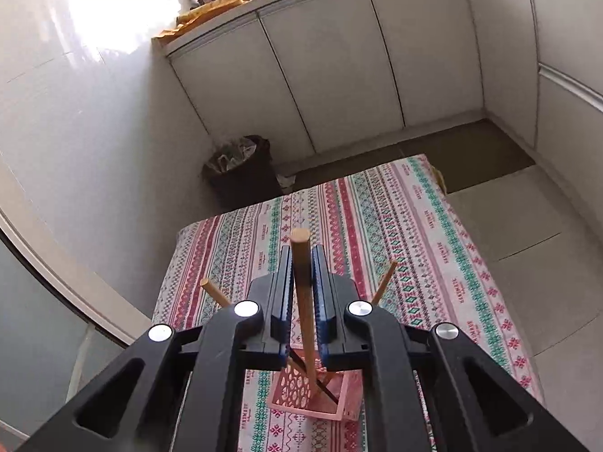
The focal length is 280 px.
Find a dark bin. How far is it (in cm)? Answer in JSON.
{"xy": [250, 183], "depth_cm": 98.6}
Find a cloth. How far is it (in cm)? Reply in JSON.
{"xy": [383, 213], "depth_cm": 49.1}
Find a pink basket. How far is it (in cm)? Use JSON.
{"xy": [290, 393], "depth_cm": 23.9}
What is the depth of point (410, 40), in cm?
88.8
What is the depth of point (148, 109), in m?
0.791
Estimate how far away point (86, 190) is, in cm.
49.0
